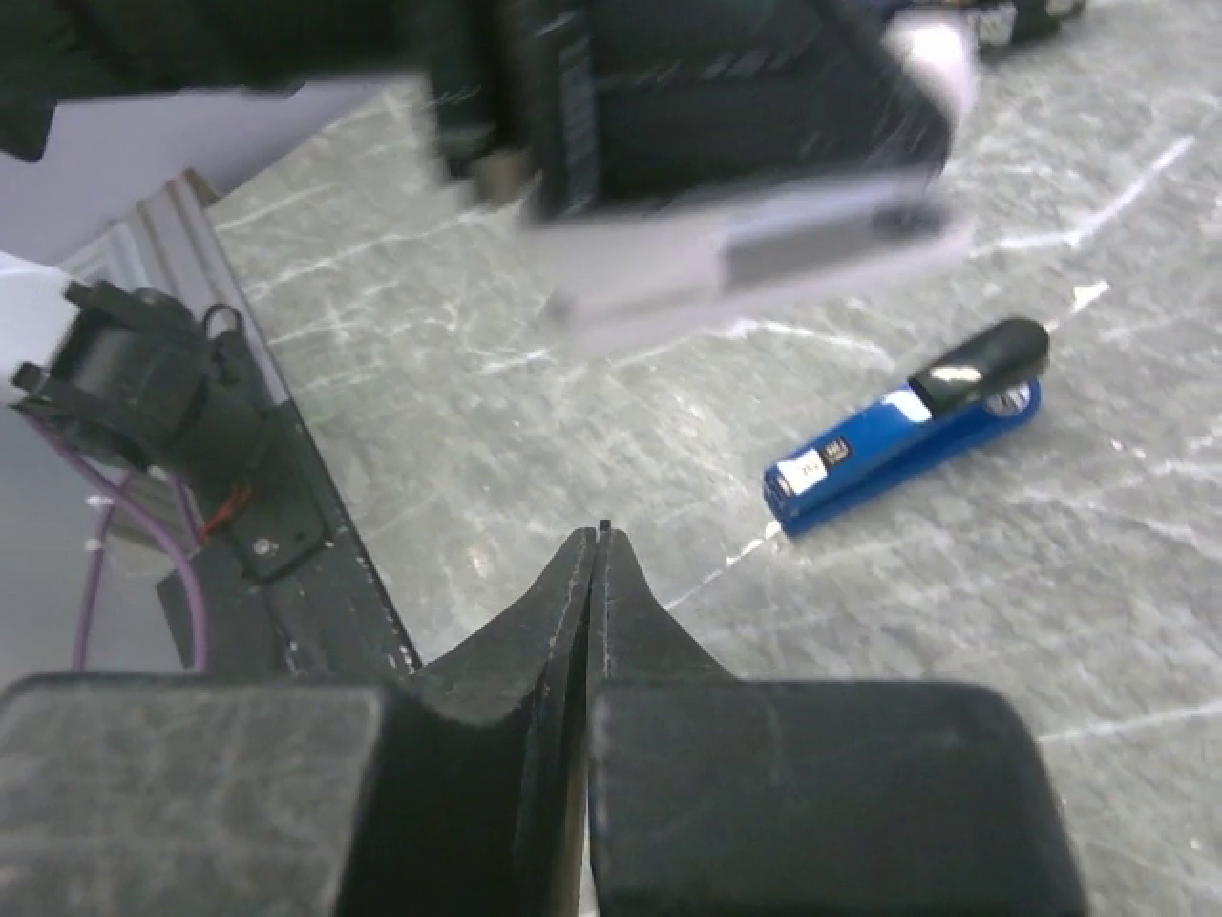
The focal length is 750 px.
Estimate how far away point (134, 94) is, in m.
0.14
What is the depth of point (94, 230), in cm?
63.3
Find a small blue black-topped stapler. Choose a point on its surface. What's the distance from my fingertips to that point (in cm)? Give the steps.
Where the fingertips would meet: pixel (598, 548), depth ≈ 14.9 cm
Small blue black-topped stapler: pixel (978, 392), depth ≈ 34.5 cm
Forward = object depth - fingertip depth = 34.5 - 14.9 = 19.6 cm
Right of the fingertips ≈ 16.8 cm
Down from the fingertips ≈ -4.7 cm
Straight-line distance = sqrt(forward^2 + right^2 + down^2) = sqrt(19.6^2 + 16.8^2 + (-4.7)^2) = 26.2 cm
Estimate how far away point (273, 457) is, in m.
0.48
